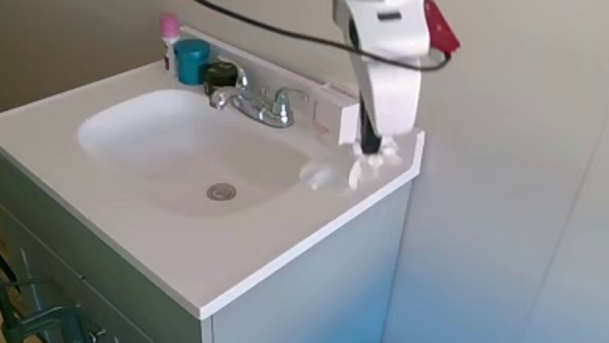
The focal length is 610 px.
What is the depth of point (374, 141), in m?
0.71
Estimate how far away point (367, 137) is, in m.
0.70
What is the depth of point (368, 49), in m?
0.54
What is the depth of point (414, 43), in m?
0.54
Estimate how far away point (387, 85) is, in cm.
56.0
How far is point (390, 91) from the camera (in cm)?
56.3
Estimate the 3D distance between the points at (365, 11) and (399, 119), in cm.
10.4
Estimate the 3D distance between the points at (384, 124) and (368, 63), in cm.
6.1
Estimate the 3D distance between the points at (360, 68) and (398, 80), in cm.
8.2
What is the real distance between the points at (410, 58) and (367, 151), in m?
0.18
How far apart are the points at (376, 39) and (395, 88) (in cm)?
4.8
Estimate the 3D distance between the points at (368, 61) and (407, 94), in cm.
4.8
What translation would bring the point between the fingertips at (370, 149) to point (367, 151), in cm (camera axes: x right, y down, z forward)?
-0.5, 0.2, -0.8
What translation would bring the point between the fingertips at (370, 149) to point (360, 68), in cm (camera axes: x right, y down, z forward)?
-2.3, -7.7, -10.0
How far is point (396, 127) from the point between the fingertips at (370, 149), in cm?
14.5
